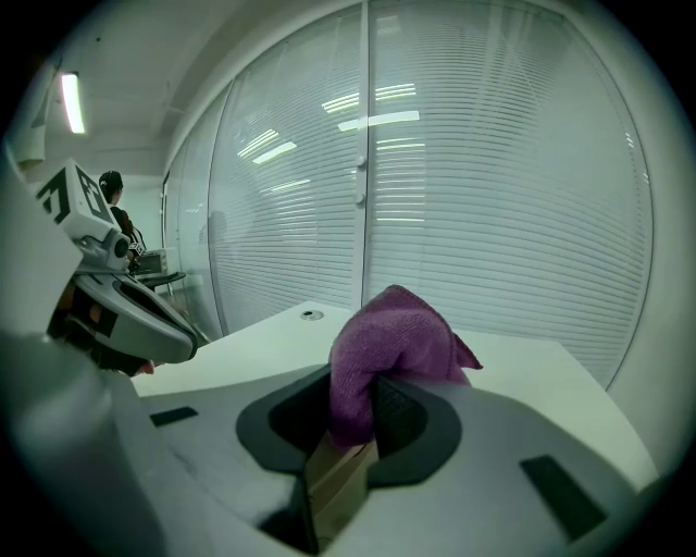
What's the z-distance of pixel [201, 313] from the camera? Reply in plain English.
Answer:
I'd estimate 128.1 centimetres.
Camera-to-pixel [486, 199] range? Reply in plain English.
Answer:
The depth is 31.2 centimetres.
Taking depth into account, what's the distance between the purple cloth at pixel [390, 348] and pixel [486, 199]? Reply in plain English.
Answer:
About 45.8 centimetres, straight-line.
If you measured from the camera, would the purple cloth at pixel [390, 348] or pixel [369, 267] be closer? Reply in plain English.
Answer:
The nearer one is the purple cloth at pixel [390, 348].
Pixel [204, 326] farther than pixel [246, 147] by? Reply in plain English.
Answer:
It's 68.9 centimetres deeper.
